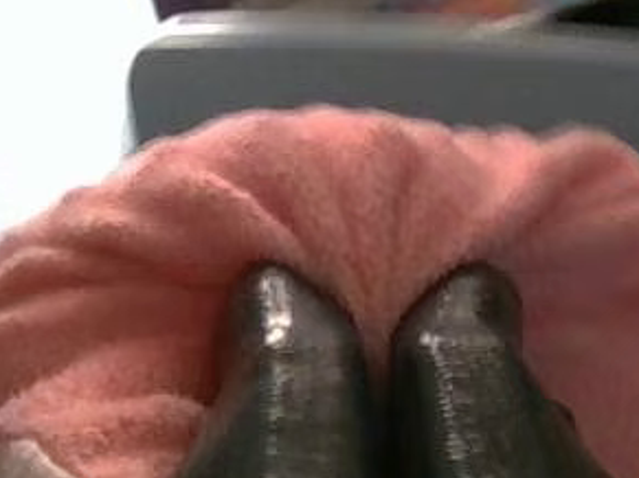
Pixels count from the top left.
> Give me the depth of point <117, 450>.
Looks like 3.1 inches.
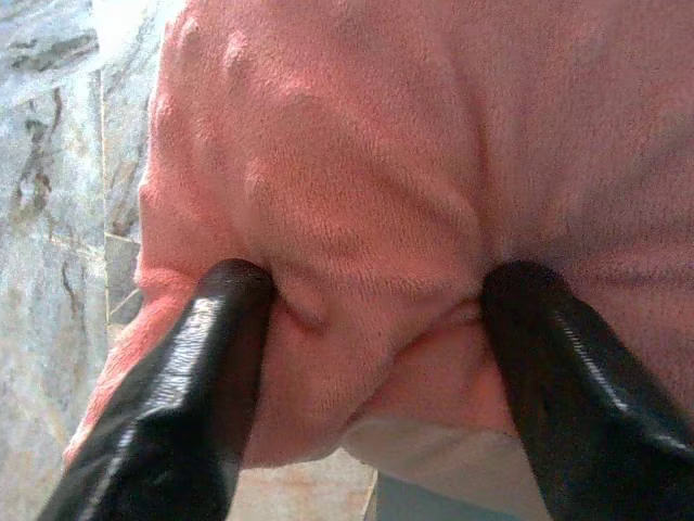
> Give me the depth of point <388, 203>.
Looks like 3.2 inches.
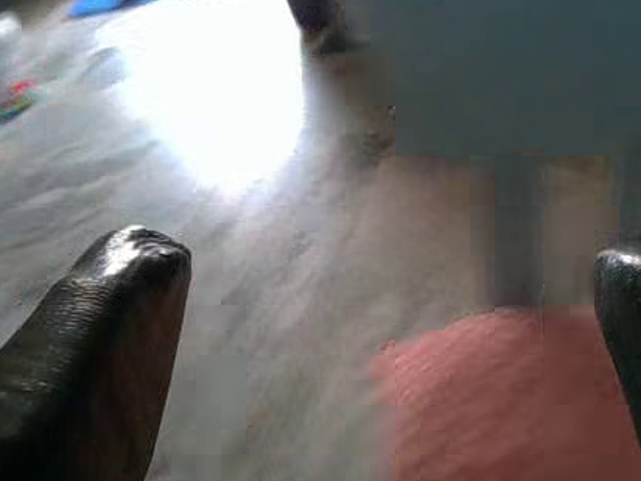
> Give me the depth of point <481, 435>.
Looks like 14.1 inches.
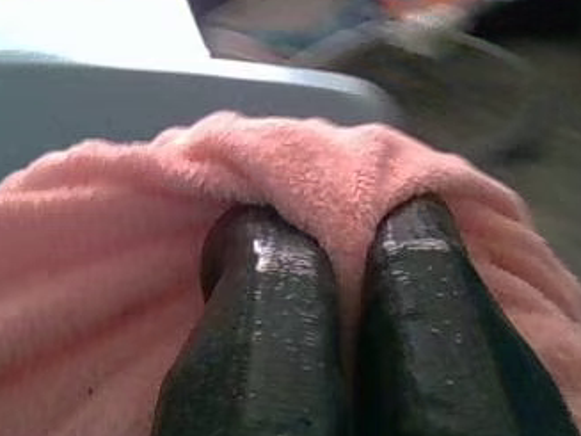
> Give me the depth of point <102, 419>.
Looks like 3.8 inches.
